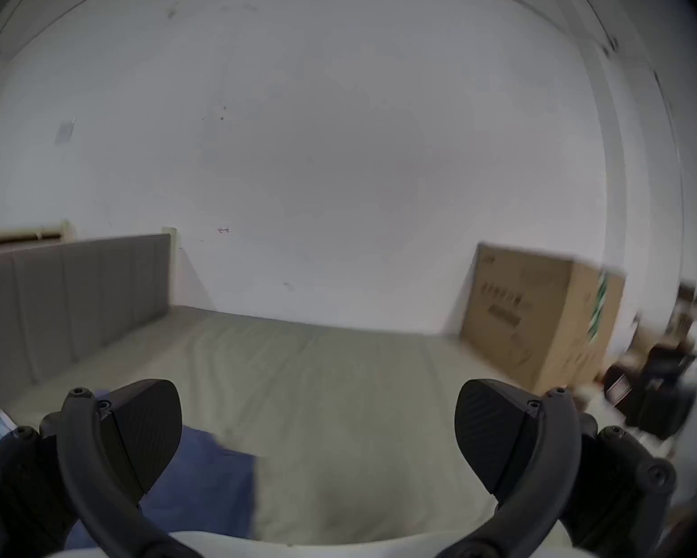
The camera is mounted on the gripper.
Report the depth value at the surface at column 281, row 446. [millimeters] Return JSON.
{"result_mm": 449}

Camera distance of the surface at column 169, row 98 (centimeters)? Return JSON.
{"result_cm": 87.6}

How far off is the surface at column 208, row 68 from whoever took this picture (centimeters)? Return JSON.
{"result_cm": 87.2}

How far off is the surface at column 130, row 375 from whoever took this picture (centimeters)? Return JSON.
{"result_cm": 48.6}

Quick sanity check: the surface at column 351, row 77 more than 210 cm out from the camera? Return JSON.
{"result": false}

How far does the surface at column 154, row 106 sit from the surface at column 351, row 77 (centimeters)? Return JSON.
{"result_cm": 105.8}

